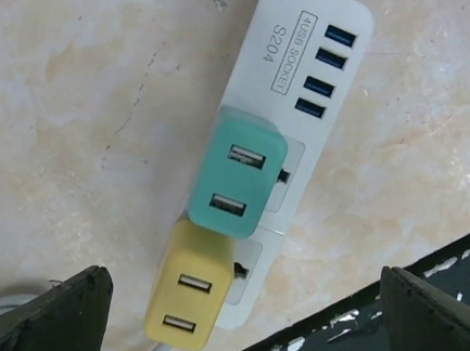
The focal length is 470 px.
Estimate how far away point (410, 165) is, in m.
0.239
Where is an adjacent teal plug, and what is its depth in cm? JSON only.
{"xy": [248, 150], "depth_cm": 15.7}
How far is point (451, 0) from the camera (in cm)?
21.6
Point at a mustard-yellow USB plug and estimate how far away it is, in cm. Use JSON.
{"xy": [197, 269], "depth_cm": 16.8}
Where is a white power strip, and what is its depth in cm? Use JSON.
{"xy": [305, 11], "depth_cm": 18.7}
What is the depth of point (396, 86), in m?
0.227
